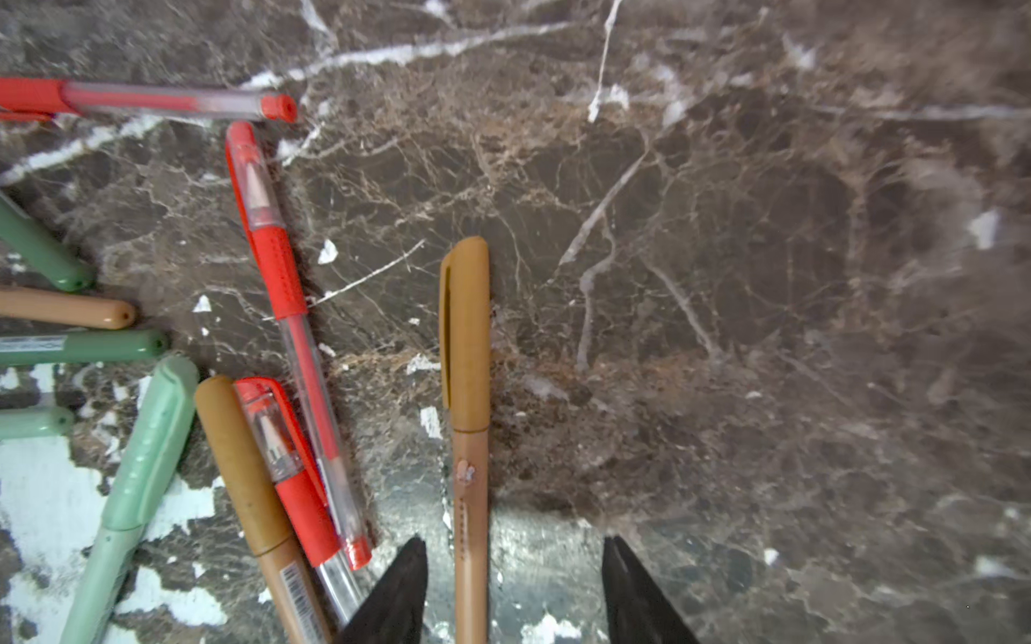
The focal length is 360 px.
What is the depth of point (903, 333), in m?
0.117
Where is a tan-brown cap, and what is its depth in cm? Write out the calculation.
Pixel: (231, 439)
Endpoints: (206, 379), (274, 547)
Span in pixels = sqrt((274 - 206)^2 + (547 - 379)^2) = 181 px
Real span: about 5.9 cm
Depth = focal length * real span / span in pixels = 360 * 5.9 / 181 = 11.7 cm
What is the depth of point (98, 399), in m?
0.140
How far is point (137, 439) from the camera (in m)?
0.126
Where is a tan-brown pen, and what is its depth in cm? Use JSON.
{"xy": [270, 538], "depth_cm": 12.4}
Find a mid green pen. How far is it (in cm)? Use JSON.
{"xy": [152, 454], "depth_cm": 12.5}
